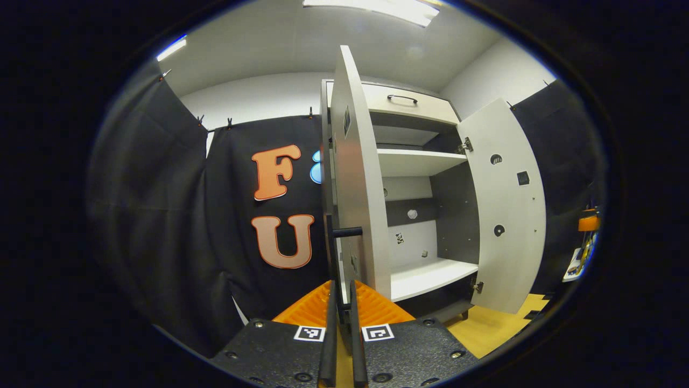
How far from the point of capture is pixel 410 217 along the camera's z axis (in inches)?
11.28

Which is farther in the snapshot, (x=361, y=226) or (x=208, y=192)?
(x=208, y=192)

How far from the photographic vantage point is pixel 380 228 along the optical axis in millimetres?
93

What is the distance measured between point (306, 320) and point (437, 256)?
0.302 meters

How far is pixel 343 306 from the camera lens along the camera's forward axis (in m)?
0.105

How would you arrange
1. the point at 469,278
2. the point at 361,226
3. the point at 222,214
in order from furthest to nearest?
the point at 222,214
the point at 469,278
the point at 361,226

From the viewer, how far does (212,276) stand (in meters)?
0.249

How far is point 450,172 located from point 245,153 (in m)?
0.419

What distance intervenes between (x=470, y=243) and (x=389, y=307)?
208 mm

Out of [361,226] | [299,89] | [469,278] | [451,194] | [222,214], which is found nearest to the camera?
[361,226]

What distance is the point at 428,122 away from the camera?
21.4 cm

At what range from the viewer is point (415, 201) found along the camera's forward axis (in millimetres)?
291

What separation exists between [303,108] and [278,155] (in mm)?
596

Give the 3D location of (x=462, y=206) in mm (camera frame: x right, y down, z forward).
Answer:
(187, 17, 223)

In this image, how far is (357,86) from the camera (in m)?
0.103

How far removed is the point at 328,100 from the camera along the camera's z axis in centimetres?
18.4

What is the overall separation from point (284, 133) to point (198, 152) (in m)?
0.229

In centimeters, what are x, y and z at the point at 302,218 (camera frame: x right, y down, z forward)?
(-8.0, 4.9, 32.9)

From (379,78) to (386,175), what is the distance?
102.1cm

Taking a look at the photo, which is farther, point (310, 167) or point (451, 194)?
point (310, 167)

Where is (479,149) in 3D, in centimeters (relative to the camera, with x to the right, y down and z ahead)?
(19.0, -7.5, 17.5)

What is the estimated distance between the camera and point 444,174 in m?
0.265
